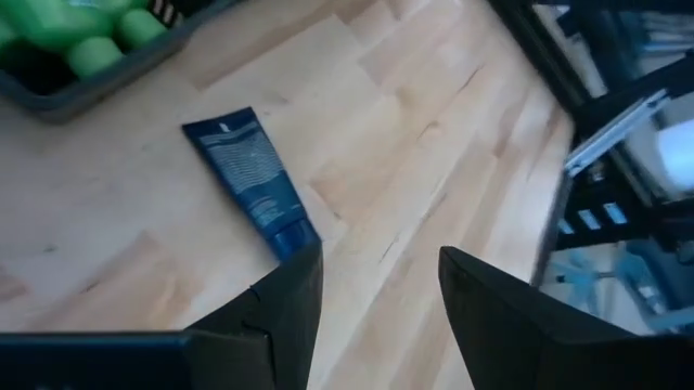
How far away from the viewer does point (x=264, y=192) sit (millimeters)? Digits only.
205
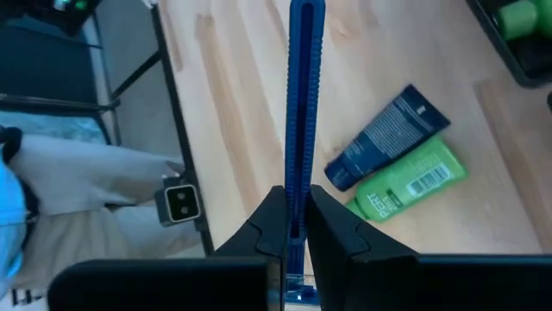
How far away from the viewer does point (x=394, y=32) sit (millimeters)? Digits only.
243
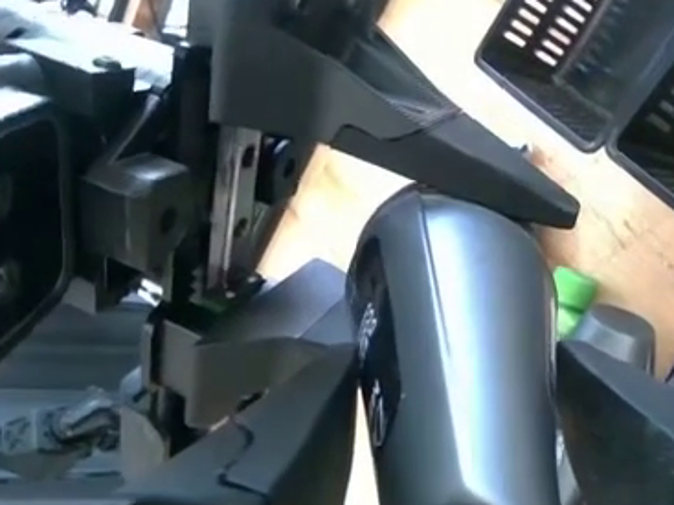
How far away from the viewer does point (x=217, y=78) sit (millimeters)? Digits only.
128
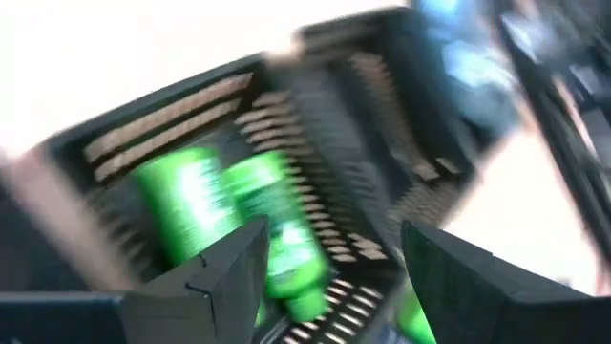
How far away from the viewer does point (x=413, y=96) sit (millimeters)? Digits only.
258
